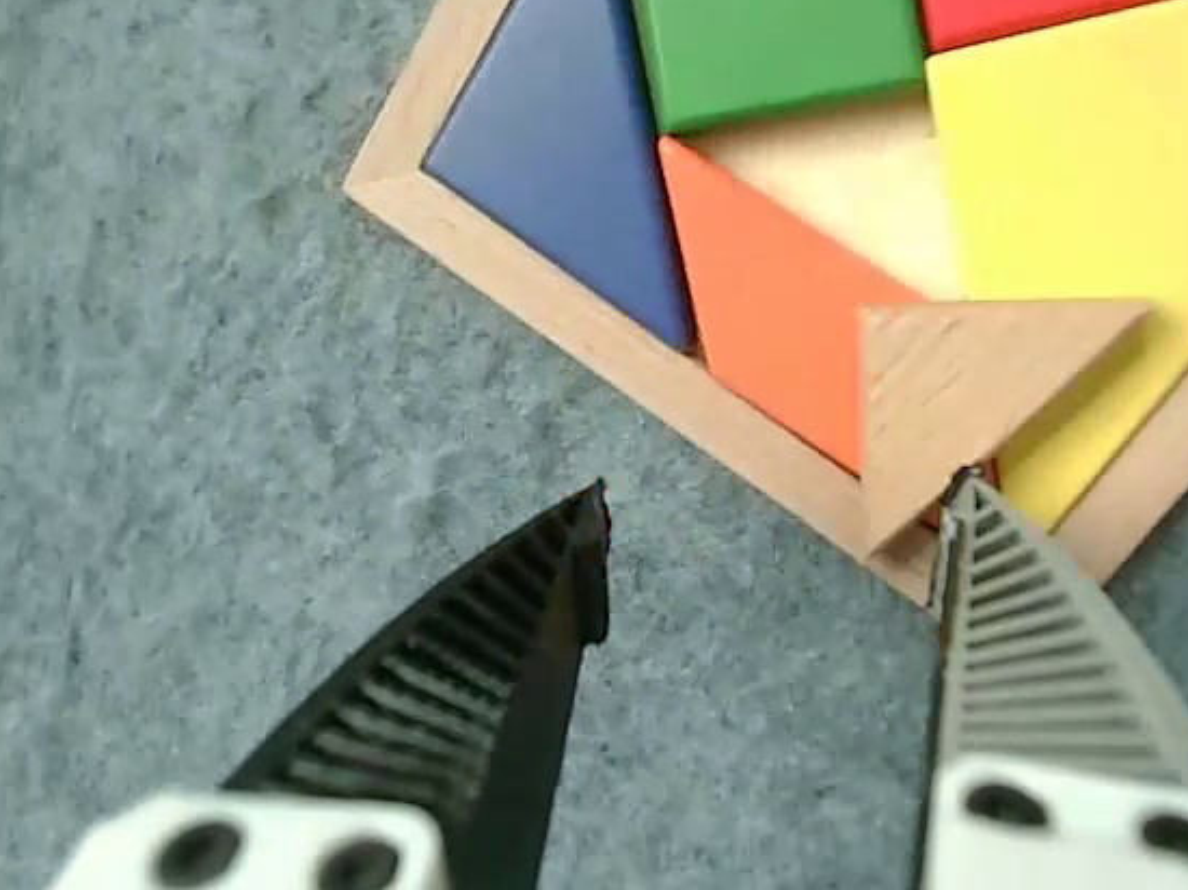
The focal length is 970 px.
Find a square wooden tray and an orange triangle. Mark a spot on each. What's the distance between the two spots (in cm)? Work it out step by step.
Square wooden tray: at (515, 264), depth: about 14.4 cm
Orange triangle: at (785, 297), depth: about 13.5 cm
Offset in the image plane: about 3.9 cm
Depth offset = 14.4 - 13.5 = 0.9 cm
Distance = sqrt(offset in the image plane^2 + depth offset^2) = sqrt(3.9^2 + 0.9^2) = 4.0 cm
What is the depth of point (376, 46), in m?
0.154
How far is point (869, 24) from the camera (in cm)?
12.6
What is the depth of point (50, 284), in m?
0.176
